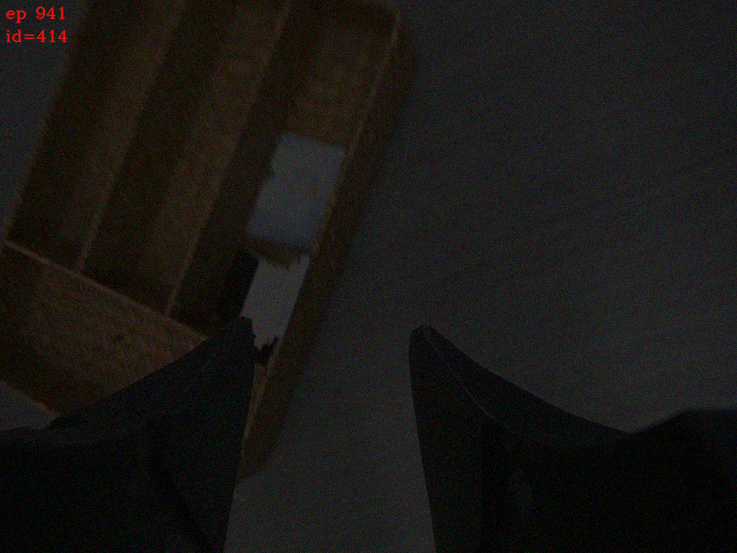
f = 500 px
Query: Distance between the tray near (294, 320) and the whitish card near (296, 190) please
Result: Somewhere around 115 mm.
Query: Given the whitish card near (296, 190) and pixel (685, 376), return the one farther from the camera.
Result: The more distant is the whitish card near (296, 190).
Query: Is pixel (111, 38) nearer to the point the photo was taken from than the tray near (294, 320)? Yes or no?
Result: no
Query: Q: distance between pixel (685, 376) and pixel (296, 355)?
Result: approx 252 mm
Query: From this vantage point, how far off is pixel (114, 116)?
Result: It's roughly 420 mm from the lens.
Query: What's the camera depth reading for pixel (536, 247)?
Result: That's 347 mm.
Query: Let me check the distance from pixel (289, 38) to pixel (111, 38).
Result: Close to 167 mm.
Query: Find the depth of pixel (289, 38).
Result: Approximately 355 mm.
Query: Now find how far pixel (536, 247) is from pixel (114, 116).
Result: Close to 363 mm.
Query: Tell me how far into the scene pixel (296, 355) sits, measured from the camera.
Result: Pixel (296, 355) sits about 349 mm away.
